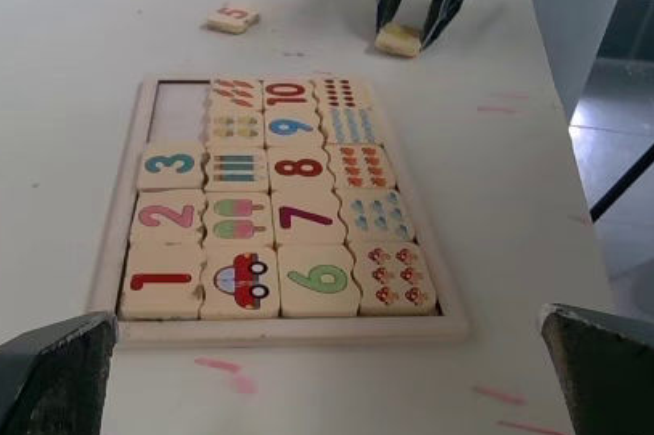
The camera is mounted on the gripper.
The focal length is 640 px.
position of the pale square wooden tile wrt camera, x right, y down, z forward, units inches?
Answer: (-1.5, -0.7, 10.0)
